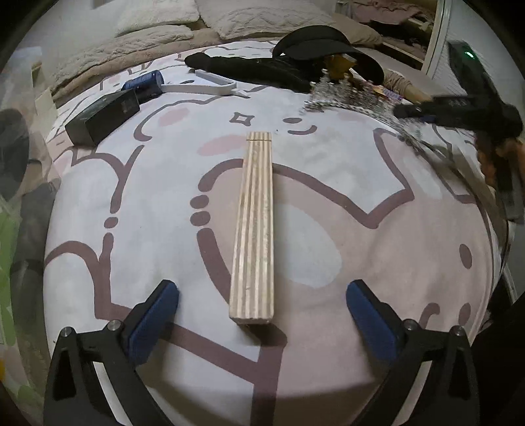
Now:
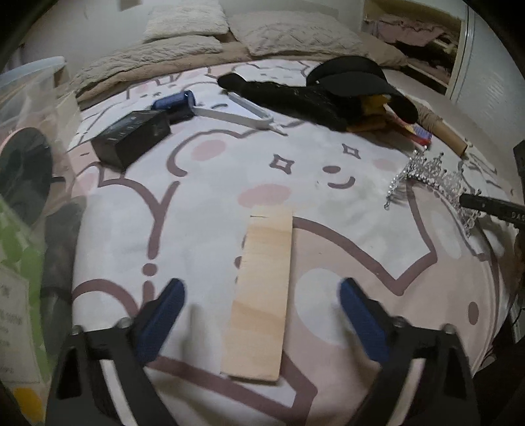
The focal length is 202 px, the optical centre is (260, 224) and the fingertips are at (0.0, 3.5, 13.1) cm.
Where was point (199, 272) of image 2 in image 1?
[157, 218]
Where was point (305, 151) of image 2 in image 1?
[266, 108]
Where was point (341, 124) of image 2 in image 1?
[304, 86]
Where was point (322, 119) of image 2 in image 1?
[285, 83]
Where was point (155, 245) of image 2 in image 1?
[117, 201]
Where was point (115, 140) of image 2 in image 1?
[86, 119]
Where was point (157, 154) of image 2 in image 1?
[125, 128]
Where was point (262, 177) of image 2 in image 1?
[222, 131]
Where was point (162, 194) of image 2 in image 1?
[128, 157]
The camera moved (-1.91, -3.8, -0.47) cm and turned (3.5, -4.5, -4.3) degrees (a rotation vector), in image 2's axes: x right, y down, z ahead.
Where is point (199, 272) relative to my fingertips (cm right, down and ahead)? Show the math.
Same point in image 1: (157, 218)
Lens distortion: too large to triangulate
Depth by eye: about 14.1 cm
Right of the camera: about -4.5 cm
Down from the camera: about 3.6 cm
Offset = (right, down, depth) - fingertips = (-4.5, 3.6, 14.1) - (0.0, 3.5, 13.1) = (-4.5, 0.1, 1.0) cm
Between the fingers? maybe
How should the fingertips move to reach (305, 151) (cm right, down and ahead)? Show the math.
Same point in image 1: (266, 108)
Lens distortion: too large to triangulate
Depth by eye: about 22.4 cm
Right of the camera: about 5.3 cm
Down from the camera: about -8.6 cm
Offset = (right, down, depth) - fingertips = (5.3, -8.6, 22.4) - (0.0, 3.5, 13.1) = (5.3, -12.1, 9.3) cm
Between the fingers? no
